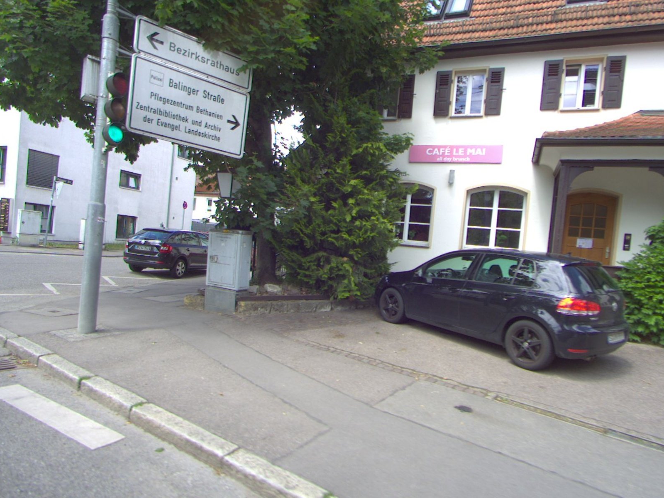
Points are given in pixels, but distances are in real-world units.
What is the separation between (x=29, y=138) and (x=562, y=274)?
76.0ft

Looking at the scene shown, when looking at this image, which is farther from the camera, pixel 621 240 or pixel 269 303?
pixel 621 240

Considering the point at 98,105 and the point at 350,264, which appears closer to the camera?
the point at 98,105

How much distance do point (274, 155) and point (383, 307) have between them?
3.49 m

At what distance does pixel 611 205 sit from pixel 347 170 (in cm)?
605

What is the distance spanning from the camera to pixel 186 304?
297 inches

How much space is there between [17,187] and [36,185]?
1061 millimetres

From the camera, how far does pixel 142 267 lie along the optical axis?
1284 cm

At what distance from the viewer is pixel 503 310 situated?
5441 mm

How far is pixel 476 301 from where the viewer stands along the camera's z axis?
18.8 feet

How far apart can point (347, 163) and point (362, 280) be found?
7.66ft

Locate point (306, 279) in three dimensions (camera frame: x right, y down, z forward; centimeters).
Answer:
(-50, 56, 792)

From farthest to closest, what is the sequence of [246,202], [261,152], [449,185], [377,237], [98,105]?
[449,185] → [261,152] → [377,237] → [246,202] → [98,105]

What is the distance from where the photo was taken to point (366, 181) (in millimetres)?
8222

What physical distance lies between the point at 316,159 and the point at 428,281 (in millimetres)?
3745

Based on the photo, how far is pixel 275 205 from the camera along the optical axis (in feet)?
24.1

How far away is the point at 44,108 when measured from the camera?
26.0 feet

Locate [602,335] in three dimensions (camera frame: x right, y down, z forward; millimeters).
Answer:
(3278, 1002, 4796)

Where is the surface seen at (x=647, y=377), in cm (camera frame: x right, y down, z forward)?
(413, 162, 515)

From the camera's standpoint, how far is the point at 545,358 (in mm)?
4964

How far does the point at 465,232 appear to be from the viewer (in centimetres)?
994

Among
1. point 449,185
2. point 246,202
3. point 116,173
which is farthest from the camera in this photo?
point 116,173

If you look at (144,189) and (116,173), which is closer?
(116,173)
